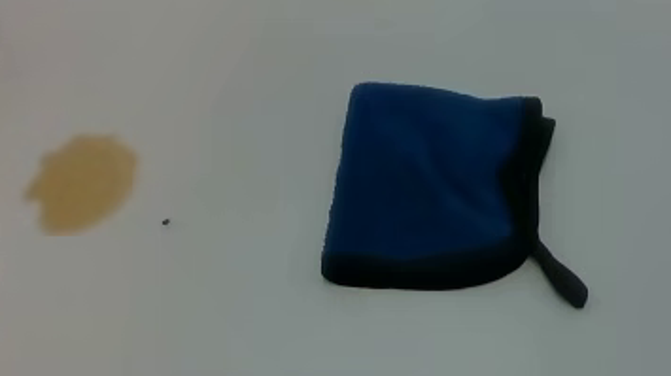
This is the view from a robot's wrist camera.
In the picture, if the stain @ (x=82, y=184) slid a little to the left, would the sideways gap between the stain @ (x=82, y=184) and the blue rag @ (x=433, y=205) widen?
Yes
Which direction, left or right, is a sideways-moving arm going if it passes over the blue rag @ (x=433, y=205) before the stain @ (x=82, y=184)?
Left
